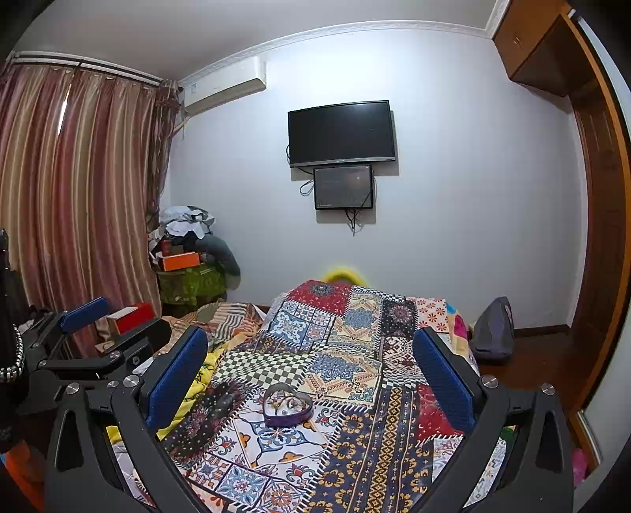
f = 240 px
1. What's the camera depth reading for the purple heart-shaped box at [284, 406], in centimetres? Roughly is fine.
About 41 cm
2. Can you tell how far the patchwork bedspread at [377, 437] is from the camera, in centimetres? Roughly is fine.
About 35 cm
